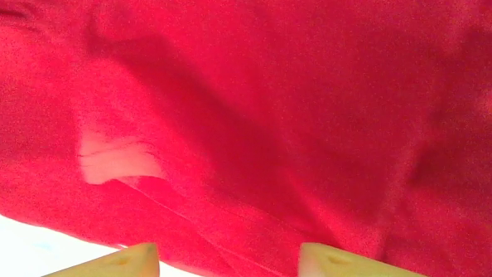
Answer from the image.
Q: is the shirt at x=252, y=58 left or right of the small white tag at x=115, y=159 in this picture?
A: right
Q: On screen, must the shirt at x=252, y=58 move down or up to reach the small white tag at x=115, y=159?
A: down
Q: Is it true that advancing the gripper 5.8 inches would make its fingertips undershoot the shirt at x=252, y=58?
A: no
